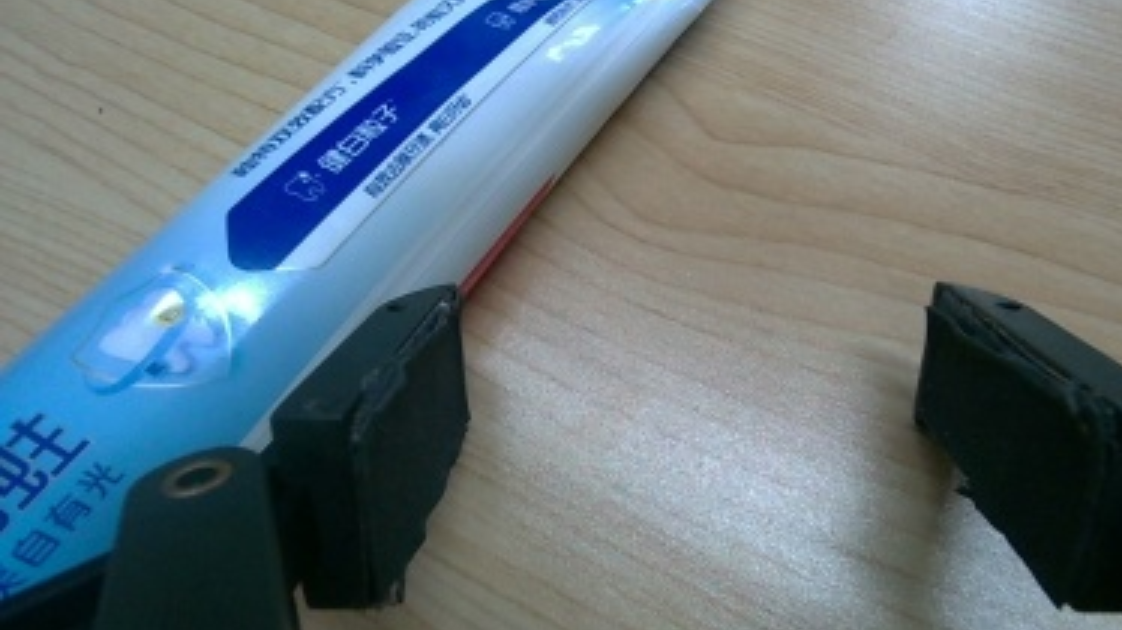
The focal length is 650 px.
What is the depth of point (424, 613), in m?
0.09
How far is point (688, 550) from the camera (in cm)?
9.6
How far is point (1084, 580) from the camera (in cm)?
6.2
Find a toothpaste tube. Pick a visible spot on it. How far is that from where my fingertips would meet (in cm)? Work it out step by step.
Where the fingertips would meet: pixel (686, 325), depth: about 11.2 cm
Toothpaste tube: pixel (367, 205), depth: about 9.2 cm
Forward = object depth - fingertip depth = 9.2 - 11.2 = -2.0 cm
Right of the fingertips: about -4.6 cm
Down from the fingertips: about -1.8 cm
Distance = sqrt(forward^2 + right^2 + down^2) = sqrt((-2.0)^2 + (-4.6)^2 + (-1.8)^2) = 5.3 cm
